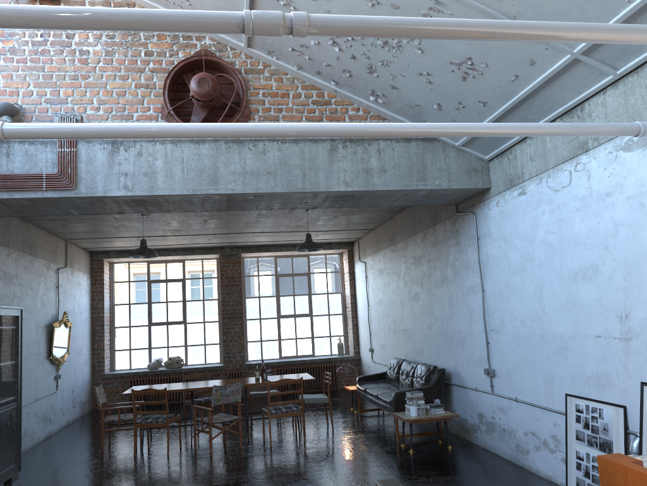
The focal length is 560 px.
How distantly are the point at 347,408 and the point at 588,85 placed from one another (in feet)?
27.5

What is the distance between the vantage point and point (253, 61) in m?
7.04

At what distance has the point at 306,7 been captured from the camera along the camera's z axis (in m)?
5.63

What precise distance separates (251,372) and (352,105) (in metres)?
6.13

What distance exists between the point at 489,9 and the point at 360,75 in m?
2.09

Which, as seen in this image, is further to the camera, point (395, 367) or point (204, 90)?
point (395, 367)

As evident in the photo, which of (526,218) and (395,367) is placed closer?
(526,218)

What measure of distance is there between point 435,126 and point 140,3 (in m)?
4.83

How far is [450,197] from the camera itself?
7.70 meters

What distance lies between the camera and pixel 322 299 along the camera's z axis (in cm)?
1586

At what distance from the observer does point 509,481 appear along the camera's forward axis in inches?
241

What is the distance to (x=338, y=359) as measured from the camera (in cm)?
1483

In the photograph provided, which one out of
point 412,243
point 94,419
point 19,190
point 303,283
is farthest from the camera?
point 303,283

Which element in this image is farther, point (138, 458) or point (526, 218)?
point (138, 458)

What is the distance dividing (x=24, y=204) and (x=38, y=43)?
191cm

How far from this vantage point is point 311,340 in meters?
15.7

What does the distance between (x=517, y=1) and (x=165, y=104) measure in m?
4.13

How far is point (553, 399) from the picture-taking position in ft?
19.6

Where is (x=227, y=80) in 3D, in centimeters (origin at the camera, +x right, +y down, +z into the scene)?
(-123, -210, 722)

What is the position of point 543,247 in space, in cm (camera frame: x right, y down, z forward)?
(238, 5, 608)

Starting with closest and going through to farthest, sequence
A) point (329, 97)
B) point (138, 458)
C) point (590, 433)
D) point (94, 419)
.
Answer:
point (590, 433)
point (329, 97)
point (138, 458)
point (94, 419)

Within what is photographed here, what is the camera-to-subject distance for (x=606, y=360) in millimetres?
5109

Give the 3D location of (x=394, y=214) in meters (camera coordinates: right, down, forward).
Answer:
(1.45, -0.59, 11.43)
